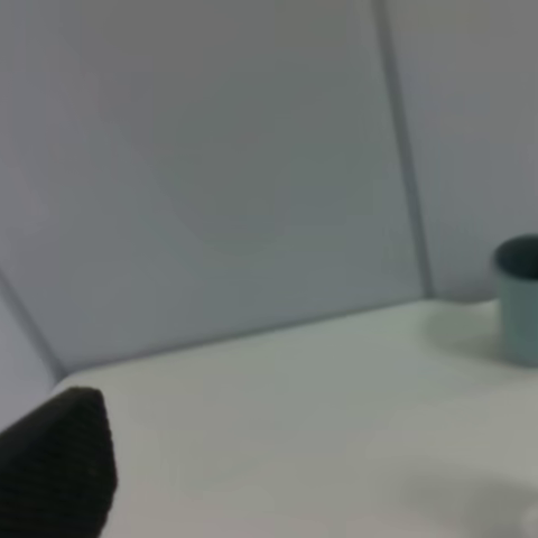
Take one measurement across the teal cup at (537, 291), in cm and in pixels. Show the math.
Physical size ~ 11.6 cm
Edge pixels: (537, 235), (537, 367)
Size in pixels = 367 - 235 = 132 px
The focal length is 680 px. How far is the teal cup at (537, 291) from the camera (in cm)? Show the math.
Depth = focal length * physical size / size in pixels = 680 * 11.6 / 132 = 59.8 cm
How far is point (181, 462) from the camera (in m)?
0.57
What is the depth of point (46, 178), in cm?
60.5
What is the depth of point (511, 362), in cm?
61.3
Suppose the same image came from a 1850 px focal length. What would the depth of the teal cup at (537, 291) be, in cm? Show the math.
Depth = focal length * physical size / size in pixels = 1850 * 11.6 / 132 = 162.6 cm
